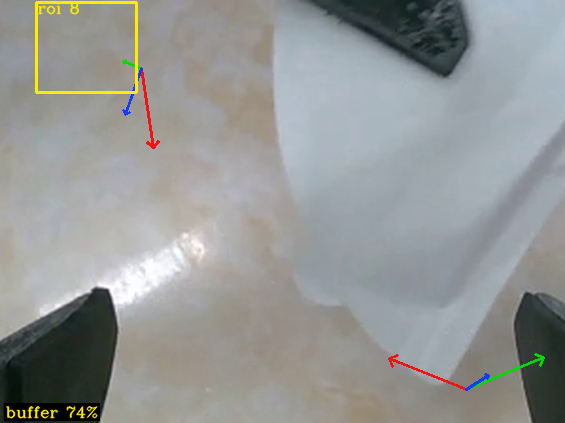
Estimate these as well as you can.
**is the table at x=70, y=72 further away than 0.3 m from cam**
Yes.

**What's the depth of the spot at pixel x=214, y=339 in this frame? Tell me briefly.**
0.396 m from the camera.

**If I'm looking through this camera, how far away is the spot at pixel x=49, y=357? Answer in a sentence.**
I'd estimate 0.117 m.

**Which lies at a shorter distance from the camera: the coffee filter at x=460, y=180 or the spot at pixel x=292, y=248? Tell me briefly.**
Closer: the coffee filter at x=460, y=180

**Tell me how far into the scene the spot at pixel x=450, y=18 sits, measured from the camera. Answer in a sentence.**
It's 0.178 m away.

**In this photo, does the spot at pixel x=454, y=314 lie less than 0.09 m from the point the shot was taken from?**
No.

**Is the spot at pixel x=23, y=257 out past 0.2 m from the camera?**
Yes.

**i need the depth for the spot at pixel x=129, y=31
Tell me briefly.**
0.490 m or so.

